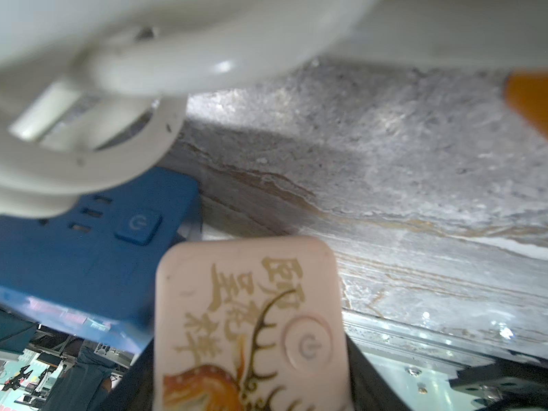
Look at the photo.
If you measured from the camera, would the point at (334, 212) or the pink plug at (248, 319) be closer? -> pink plug at (248, 319)
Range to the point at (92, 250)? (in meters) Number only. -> 0.07
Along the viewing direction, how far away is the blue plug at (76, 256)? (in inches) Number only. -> 3
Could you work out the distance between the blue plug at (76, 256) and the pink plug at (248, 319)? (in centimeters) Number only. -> 6
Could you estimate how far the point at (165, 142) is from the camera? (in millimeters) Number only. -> 63
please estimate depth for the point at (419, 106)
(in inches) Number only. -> 3
